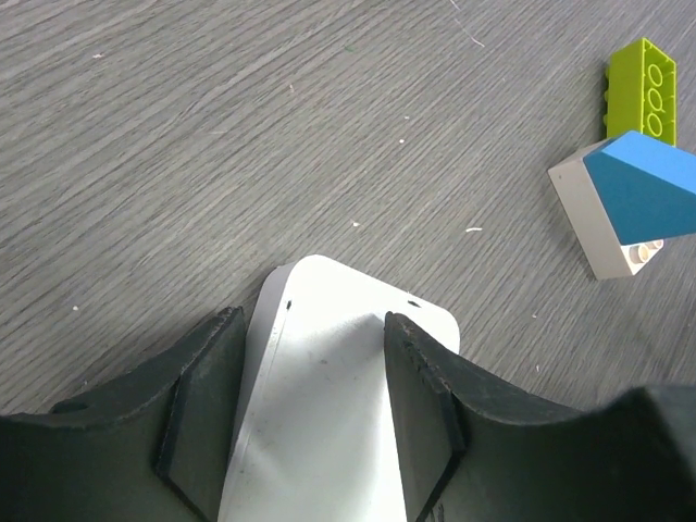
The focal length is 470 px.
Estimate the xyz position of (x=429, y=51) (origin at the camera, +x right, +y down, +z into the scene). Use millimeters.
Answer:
(36, -95, 215)

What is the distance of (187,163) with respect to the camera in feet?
0.492

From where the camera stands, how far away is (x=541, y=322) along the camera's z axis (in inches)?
8.86

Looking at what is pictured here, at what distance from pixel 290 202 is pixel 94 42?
0.079 meters

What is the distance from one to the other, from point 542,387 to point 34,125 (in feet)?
0.729

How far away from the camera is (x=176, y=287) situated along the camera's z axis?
0.467 ft

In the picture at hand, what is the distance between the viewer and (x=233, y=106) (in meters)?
0.161

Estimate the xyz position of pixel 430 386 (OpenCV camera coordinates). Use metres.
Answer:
(0.015, 0.023, 0.086)

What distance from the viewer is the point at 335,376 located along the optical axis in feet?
0.460

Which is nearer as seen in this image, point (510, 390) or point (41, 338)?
point (510, 390)

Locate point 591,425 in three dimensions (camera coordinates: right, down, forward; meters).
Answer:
(0.021, 0.014, 0.041)

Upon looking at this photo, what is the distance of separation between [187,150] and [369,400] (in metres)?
0.098

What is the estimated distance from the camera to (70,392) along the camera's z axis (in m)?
0.123

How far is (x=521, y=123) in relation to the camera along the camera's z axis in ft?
0.790

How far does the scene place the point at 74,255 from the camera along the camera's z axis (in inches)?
5.08

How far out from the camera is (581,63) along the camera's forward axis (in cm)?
27.8

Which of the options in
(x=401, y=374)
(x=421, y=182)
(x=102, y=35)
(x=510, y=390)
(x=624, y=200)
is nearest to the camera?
(x=510, y=390)

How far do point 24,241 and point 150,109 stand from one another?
2.19 inches

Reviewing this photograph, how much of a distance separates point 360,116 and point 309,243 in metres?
0.059

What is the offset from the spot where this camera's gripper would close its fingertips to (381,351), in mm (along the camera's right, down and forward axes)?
(22, 10, 0)

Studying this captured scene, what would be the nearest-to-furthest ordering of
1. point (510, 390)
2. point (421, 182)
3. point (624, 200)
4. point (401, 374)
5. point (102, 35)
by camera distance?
point (510, 390) < point (401, 374) < point (102, 35) < point (421, 182) < point (624, 200)

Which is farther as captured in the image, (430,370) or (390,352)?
(390,352)

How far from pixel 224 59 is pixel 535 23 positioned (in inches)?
7.28

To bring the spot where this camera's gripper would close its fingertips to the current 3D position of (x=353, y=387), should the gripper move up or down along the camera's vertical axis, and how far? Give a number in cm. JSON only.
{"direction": "down", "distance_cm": 2.0}

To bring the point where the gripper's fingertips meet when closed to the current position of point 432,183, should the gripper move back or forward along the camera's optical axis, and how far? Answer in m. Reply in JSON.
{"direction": "forward", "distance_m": 0.055}

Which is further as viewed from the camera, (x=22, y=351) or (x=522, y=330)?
(x=522, y=330)

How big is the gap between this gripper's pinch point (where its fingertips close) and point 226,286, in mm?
30
